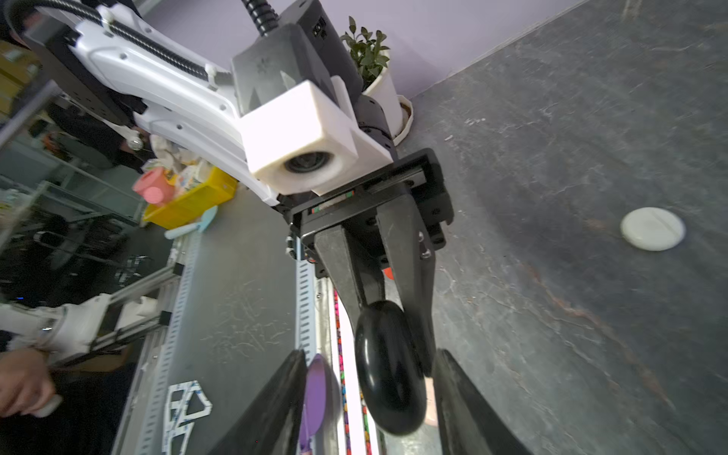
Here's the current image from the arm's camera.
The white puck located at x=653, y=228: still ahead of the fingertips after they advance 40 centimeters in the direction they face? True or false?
false
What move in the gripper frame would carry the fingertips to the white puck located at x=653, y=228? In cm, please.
33.0 centimeters to the right, 5.3 centimeters down and 19.0 centimeters forward
